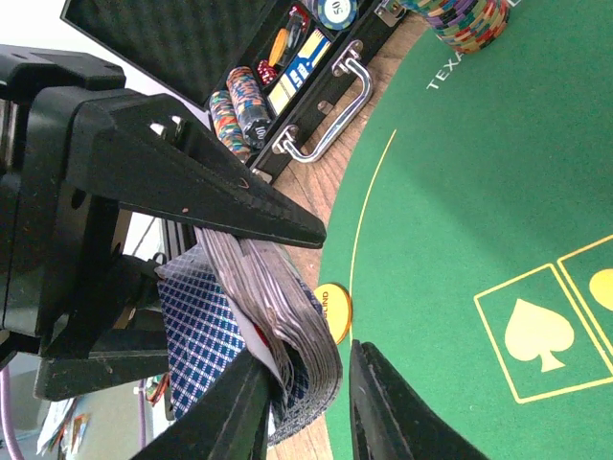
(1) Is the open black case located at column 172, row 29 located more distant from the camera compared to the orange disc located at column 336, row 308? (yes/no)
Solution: yes
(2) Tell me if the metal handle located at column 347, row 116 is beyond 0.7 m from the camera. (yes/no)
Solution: no
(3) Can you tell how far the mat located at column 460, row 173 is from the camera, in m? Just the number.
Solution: 0.237
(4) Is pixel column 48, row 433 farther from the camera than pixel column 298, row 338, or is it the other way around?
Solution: pixel column 48, row 433
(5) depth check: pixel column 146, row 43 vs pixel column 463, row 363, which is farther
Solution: pixel column 146, row 43
